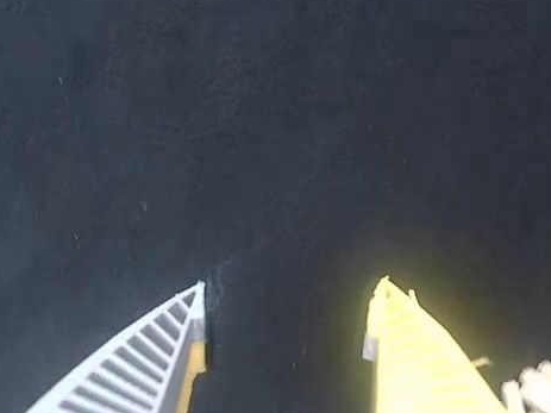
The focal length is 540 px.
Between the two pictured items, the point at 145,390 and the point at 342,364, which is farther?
the point at 342,364

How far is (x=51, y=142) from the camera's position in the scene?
18.9 centimetres

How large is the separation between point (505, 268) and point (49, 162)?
0.547 ft

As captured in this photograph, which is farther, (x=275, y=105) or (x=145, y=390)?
(x=275, y=105)

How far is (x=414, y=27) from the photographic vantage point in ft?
0.667

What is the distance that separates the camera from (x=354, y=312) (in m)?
0.192

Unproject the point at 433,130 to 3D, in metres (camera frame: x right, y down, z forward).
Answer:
(0.058, -0.028, 0.200)

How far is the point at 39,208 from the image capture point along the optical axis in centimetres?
18.7

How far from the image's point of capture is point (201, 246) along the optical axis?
0.624 ft

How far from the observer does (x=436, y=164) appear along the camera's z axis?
0.654 feet

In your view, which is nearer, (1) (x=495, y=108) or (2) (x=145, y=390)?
(2) (x=145, y=390)

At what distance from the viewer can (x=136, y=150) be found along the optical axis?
19.1 cm

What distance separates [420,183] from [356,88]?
4.2cm

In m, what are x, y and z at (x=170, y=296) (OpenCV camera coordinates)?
(-0.037, 0.032, 0.187)

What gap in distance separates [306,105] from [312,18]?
0.105ft

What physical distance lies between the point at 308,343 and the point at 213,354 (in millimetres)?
34

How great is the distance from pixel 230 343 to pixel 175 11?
0.394 feet

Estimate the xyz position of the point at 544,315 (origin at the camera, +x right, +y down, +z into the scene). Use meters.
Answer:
(0.097, 0.040, 0.197)

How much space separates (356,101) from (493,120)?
5.1 cm

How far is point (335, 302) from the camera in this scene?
0.192 m

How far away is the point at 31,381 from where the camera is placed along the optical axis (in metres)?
0.182
